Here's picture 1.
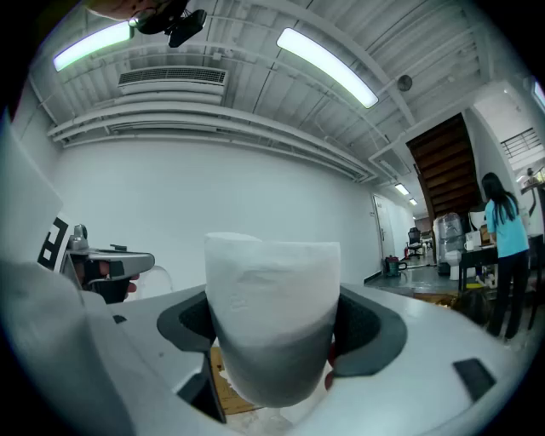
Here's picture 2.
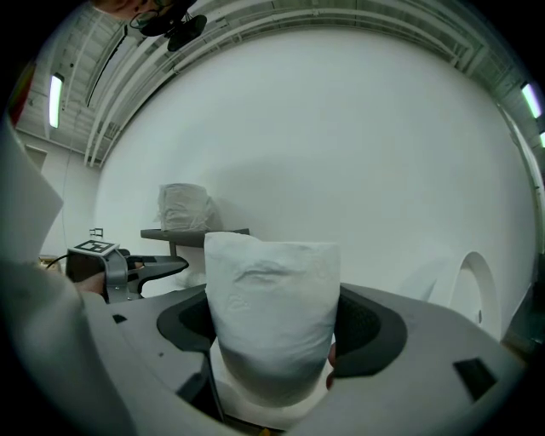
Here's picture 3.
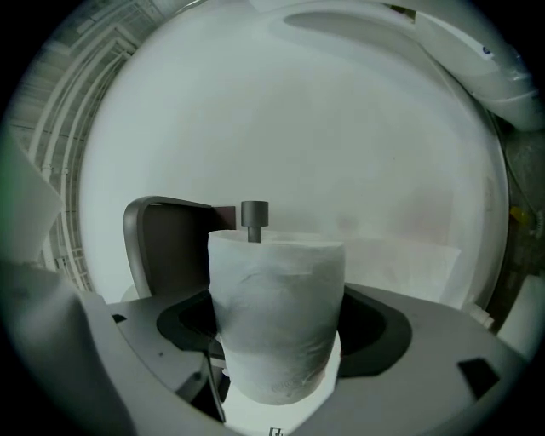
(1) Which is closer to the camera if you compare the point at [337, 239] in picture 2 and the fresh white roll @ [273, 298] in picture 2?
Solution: The fresh white roll @ [273, 298] in picture 2.
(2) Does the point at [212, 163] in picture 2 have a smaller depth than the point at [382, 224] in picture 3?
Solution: No.
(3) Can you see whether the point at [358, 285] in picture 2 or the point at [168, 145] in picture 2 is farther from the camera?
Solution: The point at [168, 145] in picture 2.
